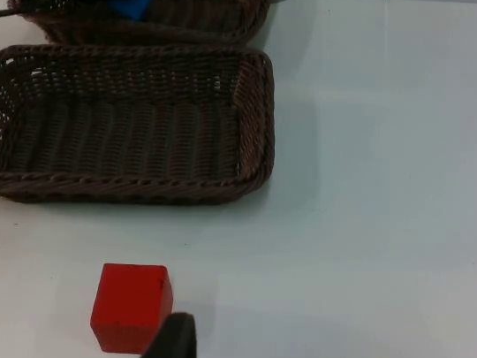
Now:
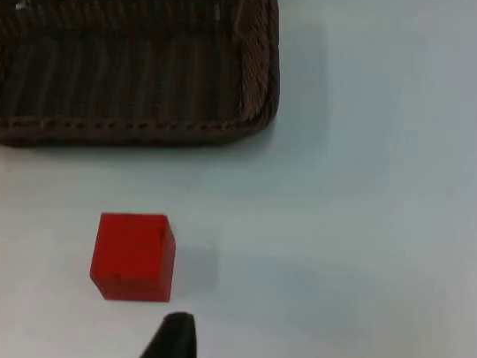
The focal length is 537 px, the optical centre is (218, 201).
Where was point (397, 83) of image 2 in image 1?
[385, 150]
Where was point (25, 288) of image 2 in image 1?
[25, 336]
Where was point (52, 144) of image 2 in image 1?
[59, 199]
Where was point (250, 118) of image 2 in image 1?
[247, 177]
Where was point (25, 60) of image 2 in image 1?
[37, 122]
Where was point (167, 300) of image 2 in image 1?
hidden
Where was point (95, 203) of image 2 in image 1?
[96, 256]
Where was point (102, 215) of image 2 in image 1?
[105, 265]
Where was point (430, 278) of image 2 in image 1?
[418, 333]
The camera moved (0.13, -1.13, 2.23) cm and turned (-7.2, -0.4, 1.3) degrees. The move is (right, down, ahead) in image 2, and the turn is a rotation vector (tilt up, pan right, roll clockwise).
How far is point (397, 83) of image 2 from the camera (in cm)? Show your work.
In image 1: (385, 150)
Lens distortion: small
Corrected for the turn = (385, 150) rotated by (7.2, 0.4, -1.3) degrees = (391, 77)
Disparity in x = 391 - 397 = -6 px, too small to triangulate
Estimated depth ~ 49.8 cm
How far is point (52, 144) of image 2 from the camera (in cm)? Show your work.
In image 1: (59, 199)
Lens distortion: small
Corrected for the turn = (59, 199) rotated by (7.2, 0.4, -1.3) degrees = (61, 135)
Disparity in x = 61 - 52 = 9 px, too small to triangulate
Estimated depth ~ 48.2 cm
